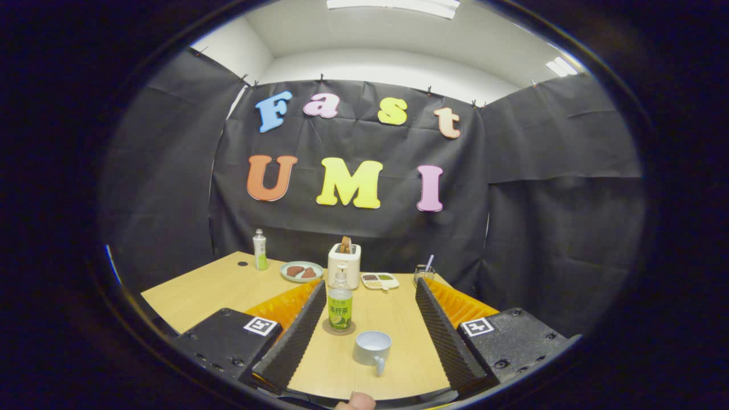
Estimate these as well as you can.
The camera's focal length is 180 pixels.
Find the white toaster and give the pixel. (344,263)
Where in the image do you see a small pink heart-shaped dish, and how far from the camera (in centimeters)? Small pink heart-shaped dish not visible.
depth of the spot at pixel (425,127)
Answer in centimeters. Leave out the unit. 102.4
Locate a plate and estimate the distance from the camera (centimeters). (301,271), 74.9 cm
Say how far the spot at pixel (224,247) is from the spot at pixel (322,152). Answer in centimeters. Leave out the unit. 92.4
